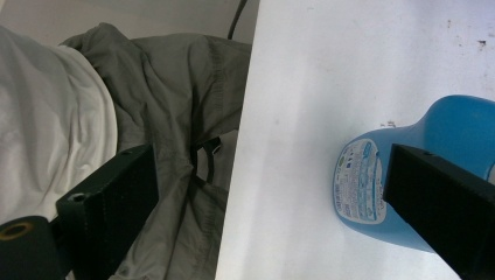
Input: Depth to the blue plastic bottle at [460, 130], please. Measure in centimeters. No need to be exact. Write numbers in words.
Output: Eleven centimetres
